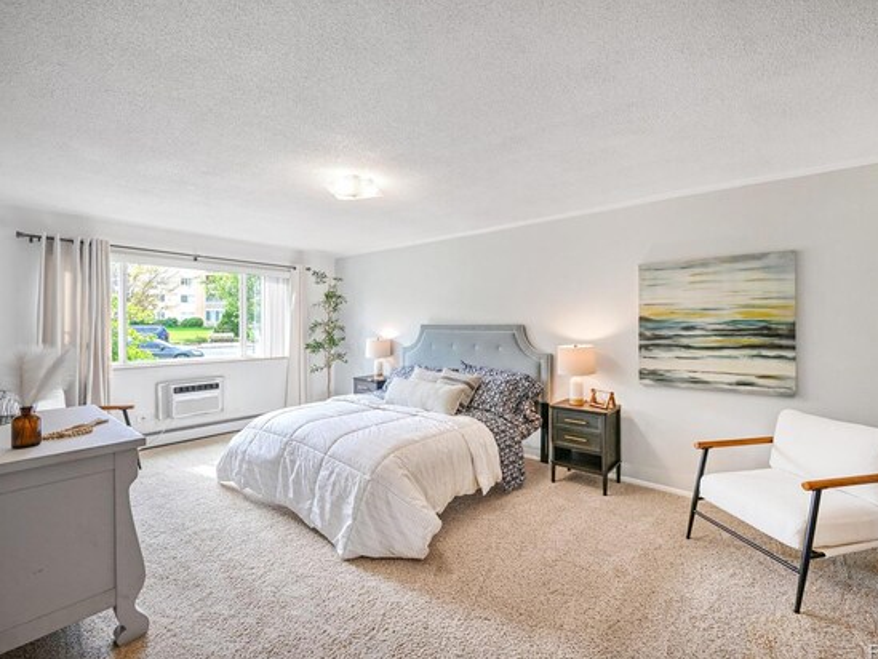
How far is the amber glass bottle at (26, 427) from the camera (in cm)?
173.7
